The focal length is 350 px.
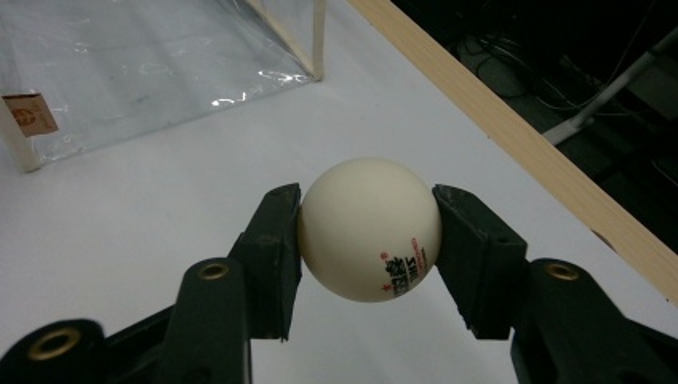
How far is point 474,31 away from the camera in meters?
1.648

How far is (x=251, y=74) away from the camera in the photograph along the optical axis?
0.333m

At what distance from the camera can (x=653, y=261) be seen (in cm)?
33.5

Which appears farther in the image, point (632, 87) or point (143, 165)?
point (632, 87)

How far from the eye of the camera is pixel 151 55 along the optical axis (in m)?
0.319

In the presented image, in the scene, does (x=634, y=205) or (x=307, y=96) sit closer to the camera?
(x=307, y=96)

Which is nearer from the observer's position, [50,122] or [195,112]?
[50,122]

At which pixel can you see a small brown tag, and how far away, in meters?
(29, 116), 0.211 meters

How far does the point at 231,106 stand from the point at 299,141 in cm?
6.9

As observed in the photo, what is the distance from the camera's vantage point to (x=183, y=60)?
324mm

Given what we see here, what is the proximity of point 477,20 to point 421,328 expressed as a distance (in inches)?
68.61

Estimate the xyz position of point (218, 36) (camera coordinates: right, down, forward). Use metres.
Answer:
(-0.123, -0.159, 0.354)

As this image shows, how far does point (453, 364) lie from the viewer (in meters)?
0.224

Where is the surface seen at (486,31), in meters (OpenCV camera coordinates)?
(0.736, -0.794, 1.712)

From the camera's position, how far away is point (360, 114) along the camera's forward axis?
0.334 metres

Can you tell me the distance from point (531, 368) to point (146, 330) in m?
0.069

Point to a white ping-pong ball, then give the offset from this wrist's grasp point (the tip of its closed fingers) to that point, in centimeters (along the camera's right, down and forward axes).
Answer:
(368, 231), offset (-0.3, 0.1, -4.4)

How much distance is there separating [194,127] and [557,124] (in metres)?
1.567

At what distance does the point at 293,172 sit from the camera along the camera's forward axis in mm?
281
